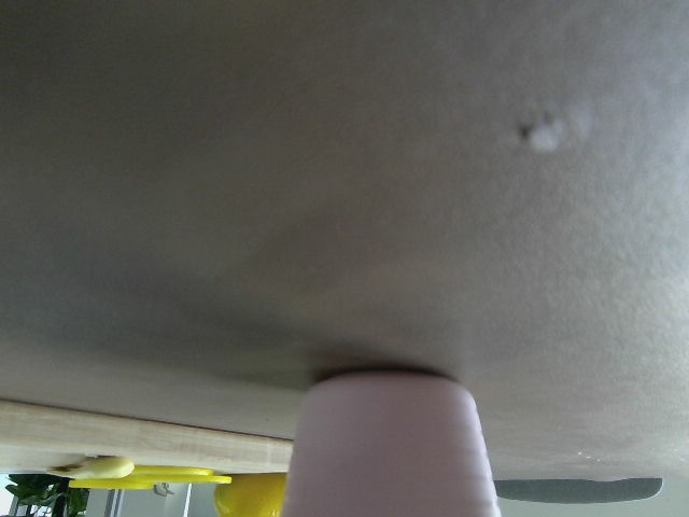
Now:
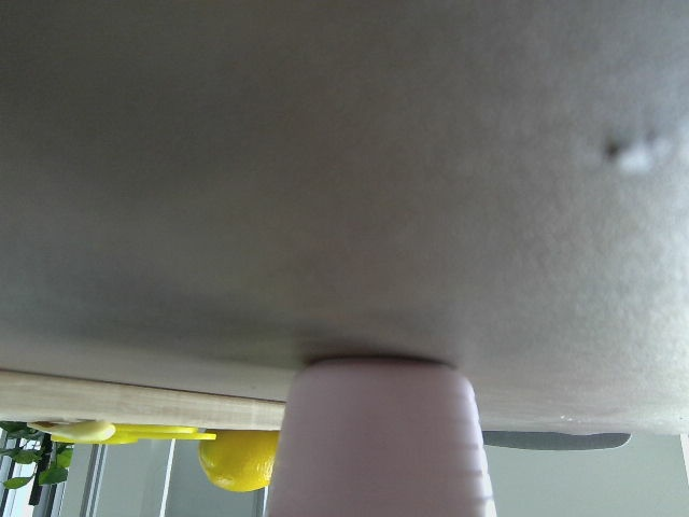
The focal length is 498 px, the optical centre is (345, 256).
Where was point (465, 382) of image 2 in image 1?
[466, 394]
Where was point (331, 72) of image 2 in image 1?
[312, 78]
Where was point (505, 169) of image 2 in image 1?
[449, 152]
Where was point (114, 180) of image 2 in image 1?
[157, 175]
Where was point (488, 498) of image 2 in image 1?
[491, 500]
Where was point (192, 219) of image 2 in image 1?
[214, 211]
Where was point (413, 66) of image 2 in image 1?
[367, 70]
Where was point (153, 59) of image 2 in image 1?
[192, 73]
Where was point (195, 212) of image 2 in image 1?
[217, 204]
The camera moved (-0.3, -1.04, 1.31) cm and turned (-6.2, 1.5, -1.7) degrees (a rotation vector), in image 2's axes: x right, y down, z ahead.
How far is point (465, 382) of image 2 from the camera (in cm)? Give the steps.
Match in image 1: (466, 394)
Lens distortion: small
Without the rotation = (466, 394) rotated by (6.2, -1.5, 1.7) degrees = (446, 340)
Shift in y = 340 - 382 = -42 px
Pixels from centre = 340 - 256 = 84 px
Depth = (focal length * move down - pixels from centre * move ahead) / shift = (498 * (-1.04) - 84 * 1.31) / (-42) = (-517.92 - 110.04) / (-42) = -627.96 / (-42) = 15.0 cm
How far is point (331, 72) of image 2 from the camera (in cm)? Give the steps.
Match in image 1: (312, 78)
Lens distortion: small
Without the rotation = (312, 78) rotated by (6.2, -1.5, 1.7) degrees = (303, 13)
Shift in y = 13 - 72 = -59 px
Pixels from centre = 13 - 256 = -243 px
Depth = (focal length * move down - pixels from centre * move ahead) / shift = (498 * (-1.04) - (-243) * 1.31) / (-59) = (-517.92 - (-318.33)) / (-59) = -199.59 / (-59) = 3.4 cm
